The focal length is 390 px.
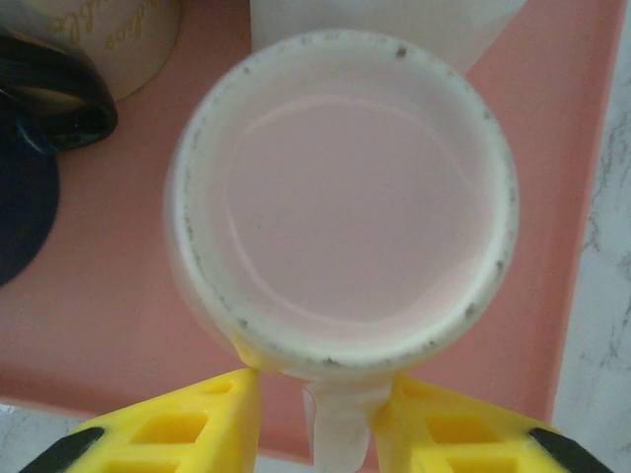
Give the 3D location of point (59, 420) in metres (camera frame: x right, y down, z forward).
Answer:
(-0.097, 0.069, 0.146)

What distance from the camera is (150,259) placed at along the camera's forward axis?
151mm

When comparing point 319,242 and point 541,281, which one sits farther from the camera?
point 541,281

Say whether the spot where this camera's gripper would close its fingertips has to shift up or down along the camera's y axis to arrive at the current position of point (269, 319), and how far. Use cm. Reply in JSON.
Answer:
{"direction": "up", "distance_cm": 2.4}

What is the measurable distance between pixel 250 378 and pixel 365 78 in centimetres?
6.5

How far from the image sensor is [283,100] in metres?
0.061

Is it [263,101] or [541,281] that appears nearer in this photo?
[263,101]

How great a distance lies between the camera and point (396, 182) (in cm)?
6.2

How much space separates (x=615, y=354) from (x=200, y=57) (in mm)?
223

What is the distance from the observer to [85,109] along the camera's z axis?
0.134 m

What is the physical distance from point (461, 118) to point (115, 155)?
13.8cm

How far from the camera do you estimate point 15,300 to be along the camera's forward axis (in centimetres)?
14.5

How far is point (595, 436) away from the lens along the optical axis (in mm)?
169

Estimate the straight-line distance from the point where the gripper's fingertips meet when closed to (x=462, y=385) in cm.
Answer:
9.4

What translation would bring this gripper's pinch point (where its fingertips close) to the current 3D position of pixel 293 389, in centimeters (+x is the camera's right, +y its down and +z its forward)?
(-0.9, 2.3, 6.0)

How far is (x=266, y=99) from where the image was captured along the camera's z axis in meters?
0.060

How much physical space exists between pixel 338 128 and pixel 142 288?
0.119 m

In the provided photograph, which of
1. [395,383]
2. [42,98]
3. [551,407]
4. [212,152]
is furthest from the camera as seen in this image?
[551,407]

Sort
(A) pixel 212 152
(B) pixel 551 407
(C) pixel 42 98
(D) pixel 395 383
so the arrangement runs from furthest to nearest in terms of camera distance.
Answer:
(B) pixel 551 407 > (C) pixel 42 98 > (D) pixel 395 383 > (A) pixel 212 152

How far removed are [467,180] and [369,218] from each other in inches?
0.66

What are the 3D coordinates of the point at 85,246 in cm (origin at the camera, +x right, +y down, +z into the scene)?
(-8.9, 0.3, 14.9)

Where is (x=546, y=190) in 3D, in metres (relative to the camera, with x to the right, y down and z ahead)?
(0.102, -0.022, 0.170)

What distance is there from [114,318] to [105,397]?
1.15 inches

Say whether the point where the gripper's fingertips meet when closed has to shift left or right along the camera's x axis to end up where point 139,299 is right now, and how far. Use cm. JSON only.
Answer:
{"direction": "left", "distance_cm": 6.9}

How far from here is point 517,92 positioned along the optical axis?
17.2 cm

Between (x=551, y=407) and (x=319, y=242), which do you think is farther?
(x=551, y=407)

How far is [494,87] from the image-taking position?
172 millimetres
